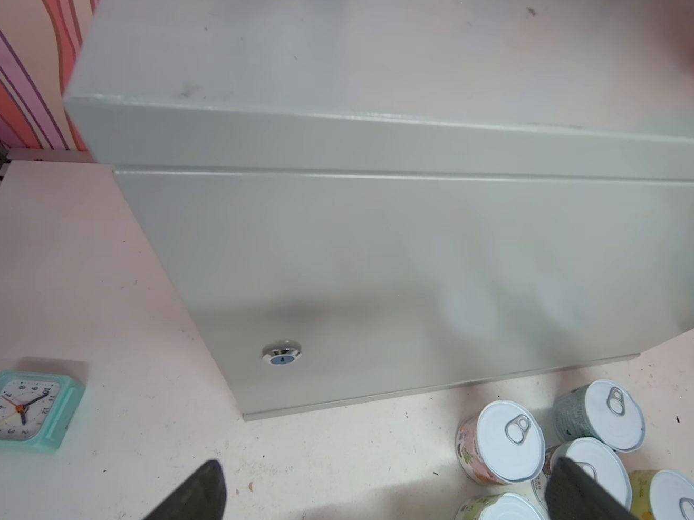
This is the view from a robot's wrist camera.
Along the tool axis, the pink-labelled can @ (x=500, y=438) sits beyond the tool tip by 19.3 cm.
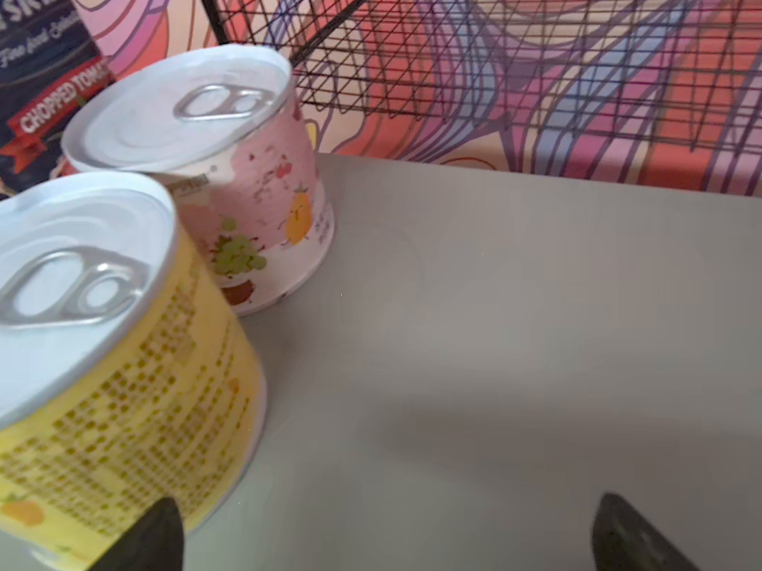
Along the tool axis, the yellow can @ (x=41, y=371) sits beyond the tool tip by 0.6 cm.
